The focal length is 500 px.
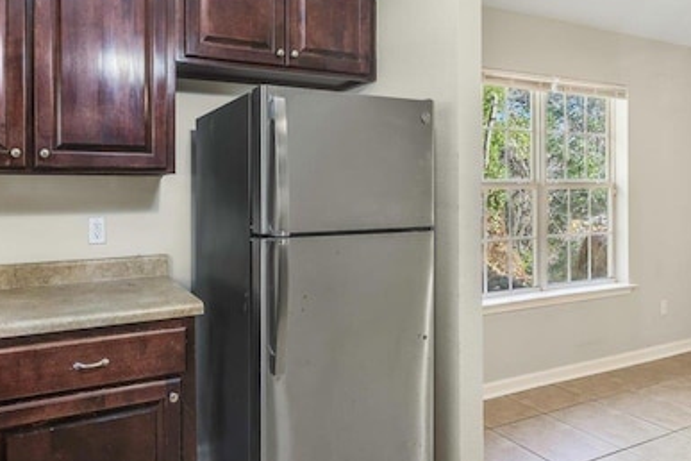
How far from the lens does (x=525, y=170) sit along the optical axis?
3617mm

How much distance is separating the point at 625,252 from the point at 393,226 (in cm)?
295

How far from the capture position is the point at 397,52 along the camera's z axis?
2251 mm

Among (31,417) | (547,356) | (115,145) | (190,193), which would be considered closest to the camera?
(31,417)

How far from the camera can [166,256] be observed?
2.16 metres

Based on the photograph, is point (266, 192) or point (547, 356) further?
point (547, 356)

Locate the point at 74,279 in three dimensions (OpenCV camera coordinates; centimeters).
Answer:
(-114, 20, 194)

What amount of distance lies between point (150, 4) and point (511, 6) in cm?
238

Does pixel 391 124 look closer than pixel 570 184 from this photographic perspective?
Yes

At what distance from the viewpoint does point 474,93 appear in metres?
1.99

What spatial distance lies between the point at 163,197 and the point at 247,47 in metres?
0.77

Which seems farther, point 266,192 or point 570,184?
point 570,184

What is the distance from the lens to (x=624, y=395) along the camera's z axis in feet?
11.5

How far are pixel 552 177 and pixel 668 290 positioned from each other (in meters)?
1.49

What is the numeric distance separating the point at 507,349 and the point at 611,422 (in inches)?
25.1

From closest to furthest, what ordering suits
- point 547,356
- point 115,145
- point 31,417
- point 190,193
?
point 31,417, point 115,145, point 190,193, point 547,356

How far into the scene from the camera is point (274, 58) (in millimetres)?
2048

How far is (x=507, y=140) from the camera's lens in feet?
11.6

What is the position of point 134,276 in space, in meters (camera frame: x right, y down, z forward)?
(-0.93, 0.20, 2.08)

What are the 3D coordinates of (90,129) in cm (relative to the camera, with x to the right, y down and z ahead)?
(-93, -37, 169)

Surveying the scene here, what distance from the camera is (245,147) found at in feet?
5.36

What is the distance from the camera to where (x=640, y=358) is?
4.19 meters

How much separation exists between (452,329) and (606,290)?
92.3 inches
